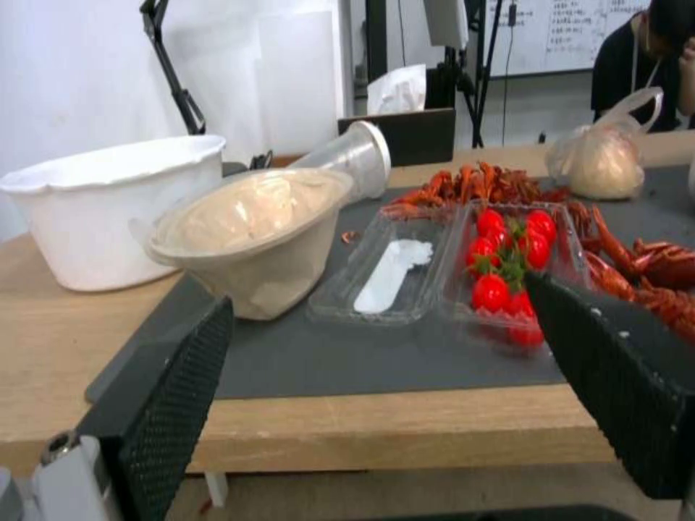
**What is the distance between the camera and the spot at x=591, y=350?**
Approx. 8.6 cm.

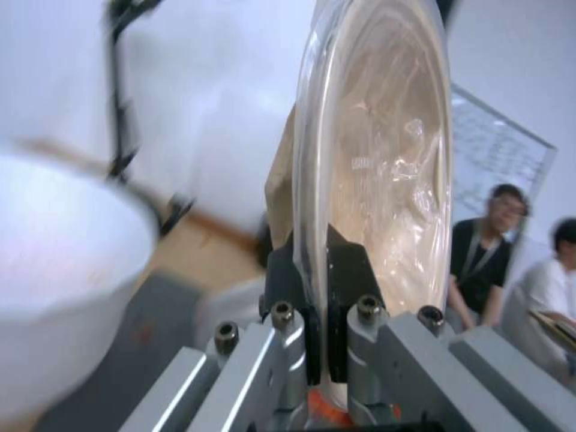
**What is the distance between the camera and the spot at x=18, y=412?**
Approx. 21.8 cm.

